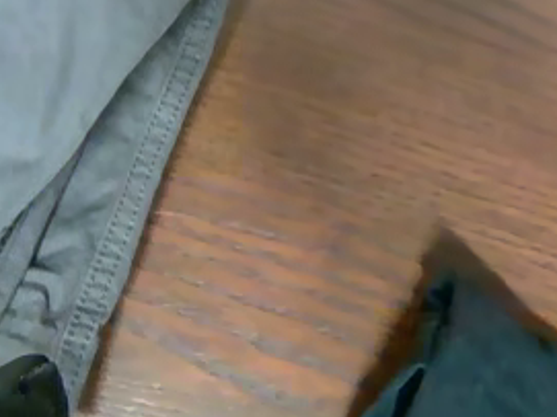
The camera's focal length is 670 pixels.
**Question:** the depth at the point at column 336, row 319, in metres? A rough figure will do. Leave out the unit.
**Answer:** 0.31

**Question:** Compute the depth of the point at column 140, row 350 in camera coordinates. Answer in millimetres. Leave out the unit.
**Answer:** 300

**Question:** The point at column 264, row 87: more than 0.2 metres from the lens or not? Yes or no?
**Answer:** Yes

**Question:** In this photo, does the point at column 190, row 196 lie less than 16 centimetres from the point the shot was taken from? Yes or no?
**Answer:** No

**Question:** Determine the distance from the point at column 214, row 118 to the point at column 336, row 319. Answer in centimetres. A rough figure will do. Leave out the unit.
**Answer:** 11

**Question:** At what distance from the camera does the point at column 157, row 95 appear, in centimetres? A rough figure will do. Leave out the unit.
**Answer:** 29

